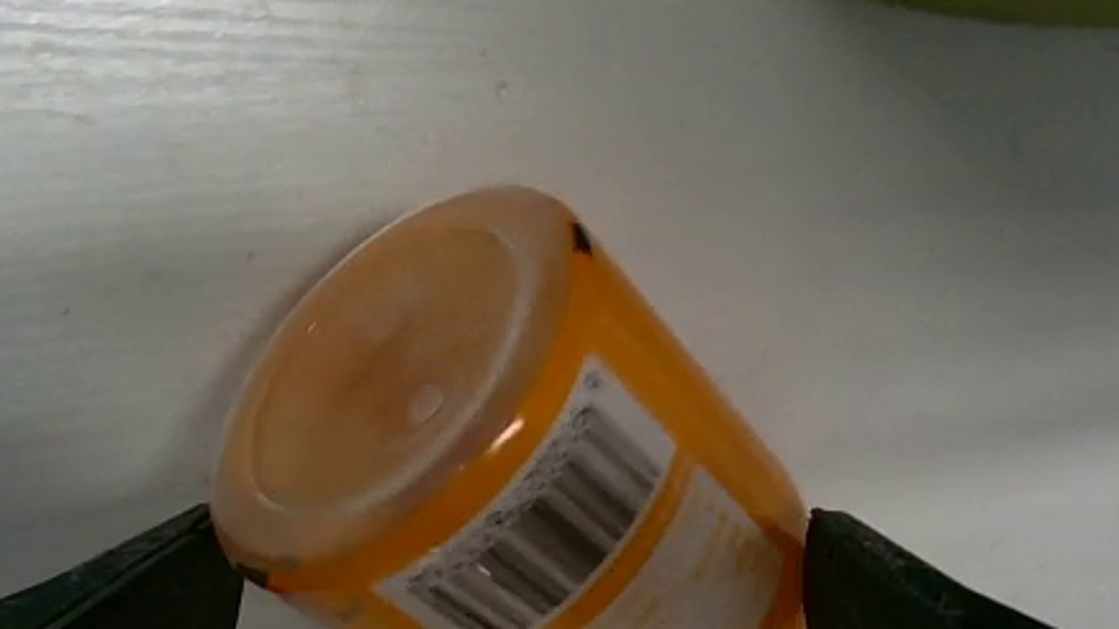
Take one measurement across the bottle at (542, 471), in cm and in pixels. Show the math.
Real span ≈ 8.8 cm
Edge pixels: (286, 320), (803, 626)
Apparent span = √((803 − 286)² + (626 − 320)²) = 601 px
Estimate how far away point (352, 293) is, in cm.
14.6
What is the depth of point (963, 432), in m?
0.228
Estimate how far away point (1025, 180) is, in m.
0.216
